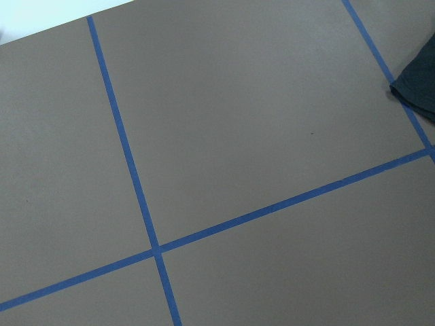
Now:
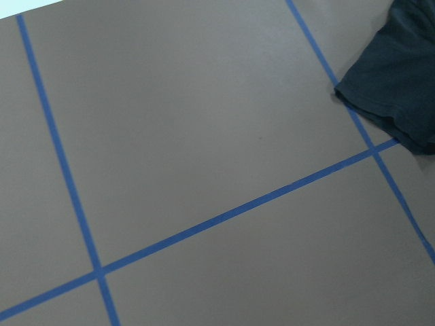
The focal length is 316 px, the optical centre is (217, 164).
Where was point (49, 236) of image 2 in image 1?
[113, 215]
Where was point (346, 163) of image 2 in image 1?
[400, 161]
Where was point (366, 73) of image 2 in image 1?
[424, 70]
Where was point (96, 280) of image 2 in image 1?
[153, 258]
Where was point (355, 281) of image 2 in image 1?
[405, 279]
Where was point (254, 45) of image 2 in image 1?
[309, 42]
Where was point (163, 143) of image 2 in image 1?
[217, 135]
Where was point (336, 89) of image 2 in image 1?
[392, 86]
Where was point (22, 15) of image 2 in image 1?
[92, 16]
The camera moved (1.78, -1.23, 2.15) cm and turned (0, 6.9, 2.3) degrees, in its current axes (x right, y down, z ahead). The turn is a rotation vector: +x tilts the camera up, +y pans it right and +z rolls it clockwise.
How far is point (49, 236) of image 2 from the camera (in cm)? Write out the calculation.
In image 1: (113, 215)
Lens distortion: small
Corrected for the turn = (113, 215) rotated by (0, -6.9, -2.3) degrees = (71, 223)
Shift in x = 71 − 49 = 22 px
Pixels from centre = 71 − 217 = -146 px
Depth = (focal length × move right − pixels from centre × move ahead) / shift = (316 × 1.78 − (-146) × 2.15) / 22 = (562.48 − (-313.9)) / 22 = 876.38 / 22 = 39.8 cm
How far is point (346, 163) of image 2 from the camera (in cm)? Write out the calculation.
In image 1: (400, 161)
Lens distortion: small
Corrected for the turn = (400, 161) rotated by (0, -6.9, -2.3) degrees = (352, 155)
Shift in y = 155 − 163 = -8 px, too small to triangulate
Depth by eye ≈ 44.4 cm
